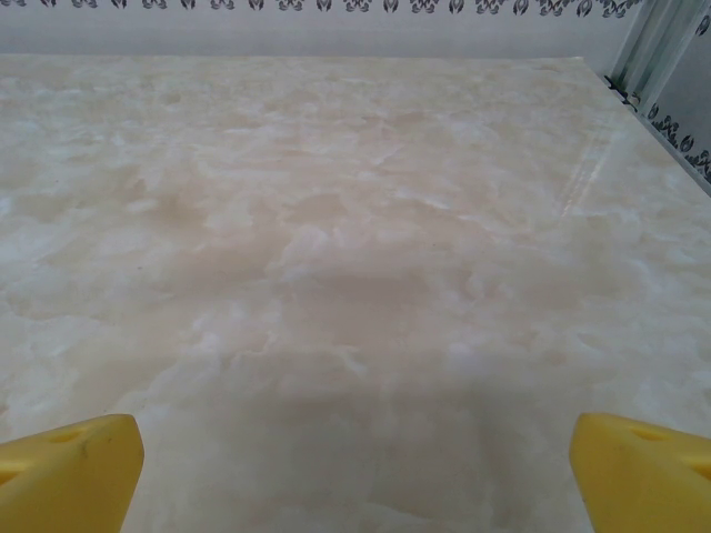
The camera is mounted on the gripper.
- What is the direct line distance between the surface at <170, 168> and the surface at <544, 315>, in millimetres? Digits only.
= 241
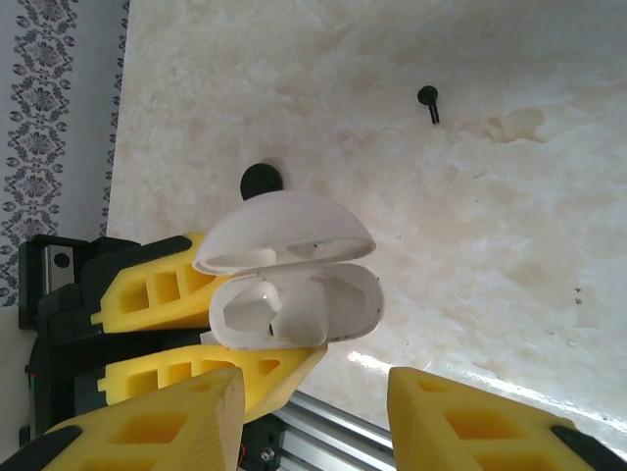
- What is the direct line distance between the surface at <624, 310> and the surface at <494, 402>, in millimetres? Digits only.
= 267
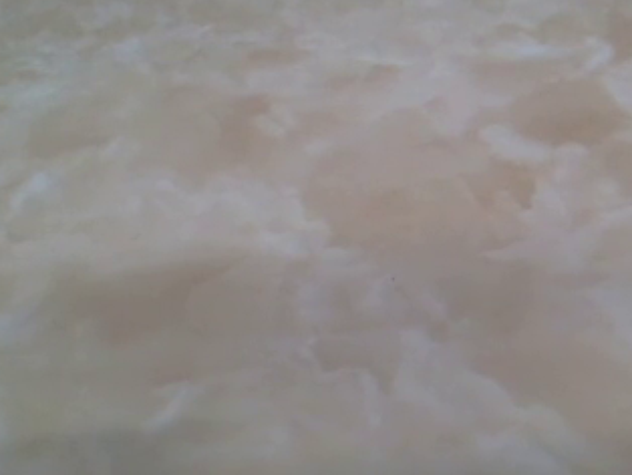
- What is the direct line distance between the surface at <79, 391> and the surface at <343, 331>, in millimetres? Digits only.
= 69
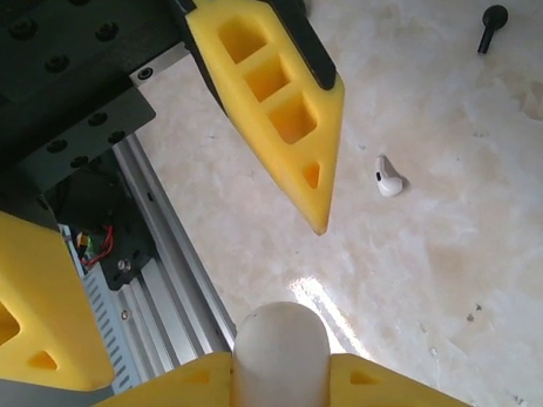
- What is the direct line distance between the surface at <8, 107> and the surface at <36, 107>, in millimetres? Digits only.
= 8
